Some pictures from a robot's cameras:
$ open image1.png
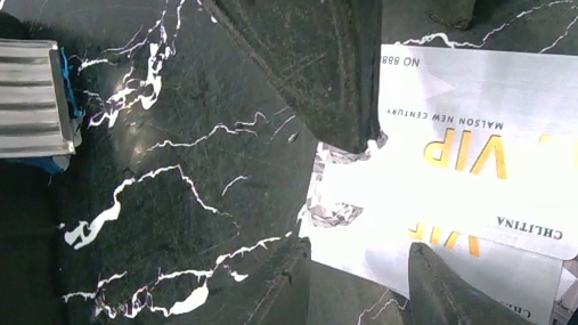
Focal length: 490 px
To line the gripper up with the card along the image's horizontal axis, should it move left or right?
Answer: right
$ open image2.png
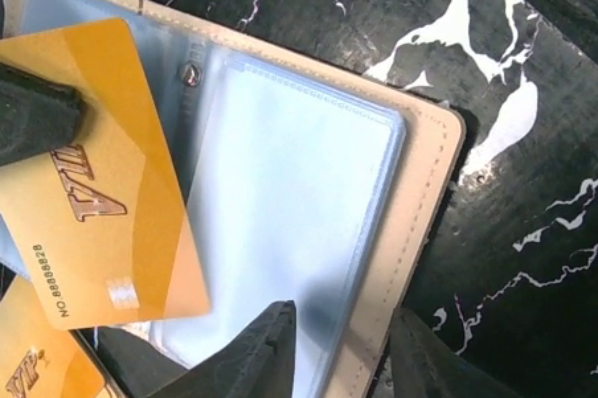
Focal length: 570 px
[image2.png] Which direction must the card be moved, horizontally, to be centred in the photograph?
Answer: right
